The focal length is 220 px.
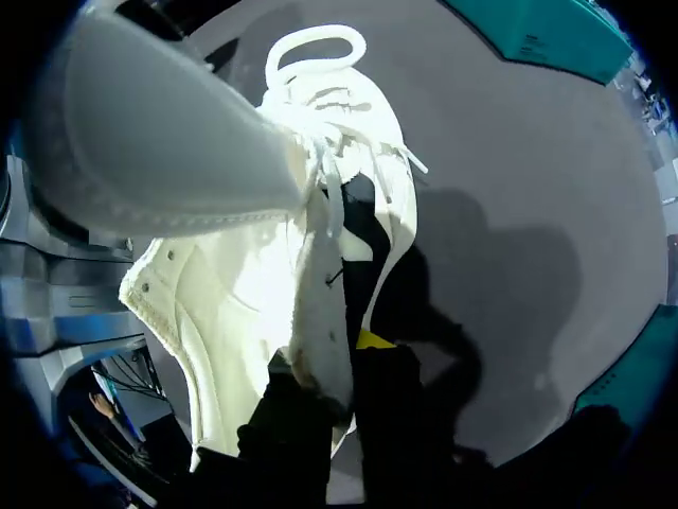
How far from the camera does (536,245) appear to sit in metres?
0.14

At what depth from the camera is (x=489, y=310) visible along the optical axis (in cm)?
14.4

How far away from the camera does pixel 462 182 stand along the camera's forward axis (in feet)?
0.51

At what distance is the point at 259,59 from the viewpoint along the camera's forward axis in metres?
0.23

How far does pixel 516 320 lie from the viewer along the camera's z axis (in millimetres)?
136

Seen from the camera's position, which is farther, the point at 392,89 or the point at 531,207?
the point at 392,89

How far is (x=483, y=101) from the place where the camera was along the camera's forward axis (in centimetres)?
15.3

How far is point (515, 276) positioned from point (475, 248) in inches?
1.75

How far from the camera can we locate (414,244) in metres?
0.16

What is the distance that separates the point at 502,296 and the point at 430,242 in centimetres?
7.6

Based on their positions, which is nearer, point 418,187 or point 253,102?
point 418,187

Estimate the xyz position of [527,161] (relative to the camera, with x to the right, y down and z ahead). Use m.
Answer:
(0.164, -0.074, 0.141)

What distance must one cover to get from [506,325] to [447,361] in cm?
5.7

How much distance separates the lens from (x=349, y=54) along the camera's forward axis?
7.48 inches

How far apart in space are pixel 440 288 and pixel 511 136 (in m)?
0.16

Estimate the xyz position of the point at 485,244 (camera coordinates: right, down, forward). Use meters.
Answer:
(0.109, 0.000, 0.149)

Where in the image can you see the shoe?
[255,266]

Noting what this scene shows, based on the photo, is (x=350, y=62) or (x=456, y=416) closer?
(x=456, y=416)
